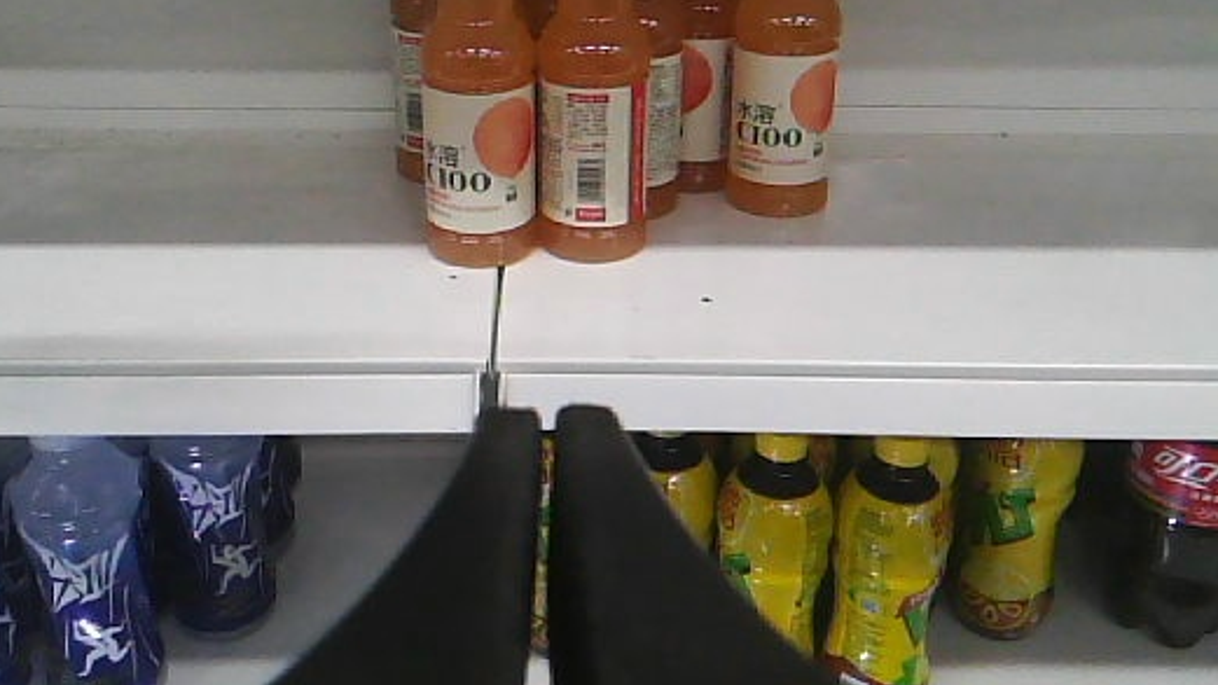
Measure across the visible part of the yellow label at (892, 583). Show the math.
True size ≈ 5.5 cm
Edge pixels: (839, 578), (936, 588)
Size in pixels = sqrt((936 - 839)^2 + (588 - 578)^2) = 98 px
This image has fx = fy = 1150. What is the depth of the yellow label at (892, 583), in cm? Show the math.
Distance from the camera = focal length * true size / size in pixels = 1150 * 5.5 / 98 = 64.5 cm
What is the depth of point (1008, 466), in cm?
73.9
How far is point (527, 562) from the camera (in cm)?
8.7
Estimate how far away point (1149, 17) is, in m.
0.844
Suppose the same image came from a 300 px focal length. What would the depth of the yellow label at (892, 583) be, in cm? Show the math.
Distance from the camera = focal length * true size / size in pixels = 300 * 5.5 / 98 = 16.8 cm
